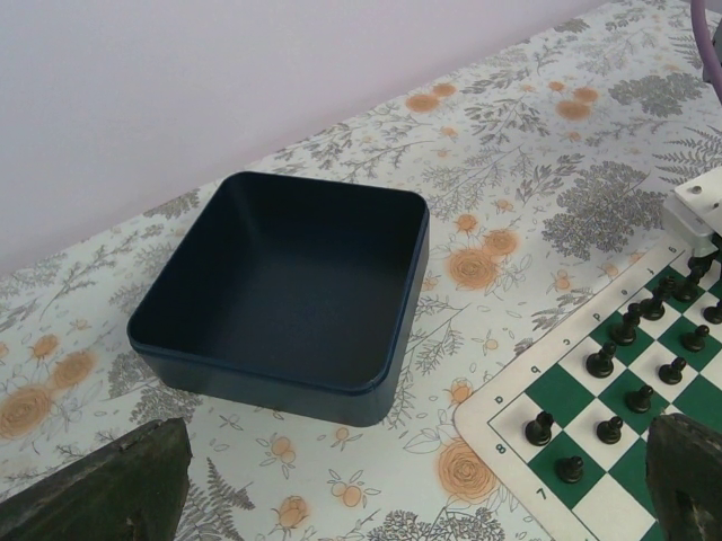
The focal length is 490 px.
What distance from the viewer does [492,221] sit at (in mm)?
456

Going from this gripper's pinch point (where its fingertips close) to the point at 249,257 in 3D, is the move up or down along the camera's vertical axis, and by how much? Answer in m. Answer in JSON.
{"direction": "up", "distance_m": 0.046}

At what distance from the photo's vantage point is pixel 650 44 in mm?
644

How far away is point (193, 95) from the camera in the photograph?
0.483 m

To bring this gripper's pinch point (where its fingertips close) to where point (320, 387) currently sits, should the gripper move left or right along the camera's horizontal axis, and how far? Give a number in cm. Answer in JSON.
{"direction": "left", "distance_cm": 3.5}

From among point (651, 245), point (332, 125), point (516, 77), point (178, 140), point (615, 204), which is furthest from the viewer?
point (516, 77)

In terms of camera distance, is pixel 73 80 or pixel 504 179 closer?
pixel 73 80

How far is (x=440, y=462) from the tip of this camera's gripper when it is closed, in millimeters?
248

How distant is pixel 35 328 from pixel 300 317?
0.221m

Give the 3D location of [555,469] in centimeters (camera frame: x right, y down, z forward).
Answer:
(12.7, 13.0, 30.8)

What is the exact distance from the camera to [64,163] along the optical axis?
45.8 cm

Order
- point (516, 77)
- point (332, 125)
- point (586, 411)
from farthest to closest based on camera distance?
point (516, 77) > point (332, 125) > point (586, 411)

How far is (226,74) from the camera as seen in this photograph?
48.8cm

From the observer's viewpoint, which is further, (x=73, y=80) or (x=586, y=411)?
(x=73, y=80)

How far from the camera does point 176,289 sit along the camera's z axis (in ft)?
1.252

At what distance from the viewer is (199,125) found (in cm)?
50.5

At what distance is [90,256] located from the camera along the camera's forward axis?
47.6 cm

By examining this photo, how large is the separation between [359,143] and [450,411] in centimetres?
32.7

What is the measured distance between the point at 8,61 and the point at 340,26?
0.294 m

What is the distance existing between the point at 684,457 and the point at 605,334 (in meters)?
0.322

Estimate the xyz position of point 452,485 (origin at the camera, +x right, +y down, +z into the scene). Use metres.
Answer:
(0.060, 0.139, 0.311)

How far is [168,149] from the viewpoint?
19.83 inches

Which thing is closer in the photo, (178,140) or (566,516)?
(566,516)

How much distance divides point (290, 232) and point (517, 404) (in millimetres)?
251

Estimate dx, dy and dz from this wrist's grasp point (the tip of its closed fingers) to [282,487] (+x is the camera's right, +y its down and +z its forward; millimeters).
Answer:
(-61, 107, 229)

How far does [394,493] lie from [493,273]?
0.199 m

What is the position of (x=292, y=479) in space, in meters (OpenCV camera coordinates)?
(-0.044, 0.137, 0.325)
